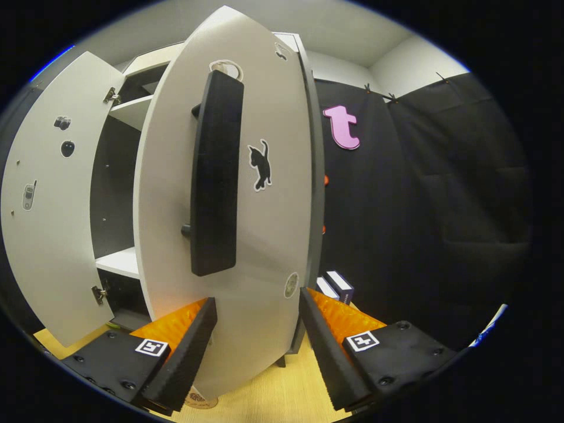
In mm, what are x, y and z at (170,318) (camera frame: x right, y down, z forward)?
(-69, 80, 86)

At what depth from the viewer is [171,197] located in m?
0.106

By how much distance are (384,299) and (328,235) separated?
56.2cm

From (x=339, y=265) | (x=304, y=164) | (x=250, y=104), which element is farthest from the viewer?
(x=339, y=265)

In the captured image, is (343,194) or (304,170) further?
(343,194)

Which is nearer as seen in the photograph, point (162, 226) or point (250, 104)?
point (162, 226)

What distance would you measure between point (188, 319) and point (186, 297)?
2.6 cm

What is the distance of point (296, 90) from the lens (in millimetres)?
263

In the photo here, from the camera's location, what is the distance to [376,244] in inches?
31.13

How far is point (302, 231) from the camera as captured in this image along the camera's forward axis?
281 millimetres

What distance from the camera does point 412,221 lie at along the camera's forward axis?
2.552 ft

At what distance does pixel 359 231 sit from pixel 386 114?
78.2cm

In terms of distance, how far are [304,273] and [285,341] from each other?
168mm

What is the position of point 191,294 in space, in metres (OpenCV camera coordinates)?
(-0.067, 0.073, 0.119)

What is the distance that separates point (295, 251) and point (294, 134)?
7.55 inches

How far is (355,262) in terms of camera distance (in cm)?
77.8

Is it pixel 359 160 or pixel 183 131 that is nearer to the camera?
pixel 183 131

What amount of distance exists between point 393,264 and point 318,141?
84.0 cm

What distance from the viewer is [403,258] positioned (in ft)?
2.592

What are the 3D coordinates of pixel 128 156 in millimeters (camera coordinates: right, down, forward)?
(-444, -194, 393)

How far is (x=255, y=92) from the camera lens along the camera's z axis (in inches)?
6.85

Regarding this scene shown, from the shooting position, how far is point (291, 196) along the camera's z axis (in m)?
0.245

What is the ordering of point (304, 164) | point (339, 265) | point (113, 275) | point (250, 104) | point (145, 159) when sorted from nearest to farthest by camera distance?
point (145, 159), point (250, 104), point (304, 164), point (113, 275), point (339, 265)
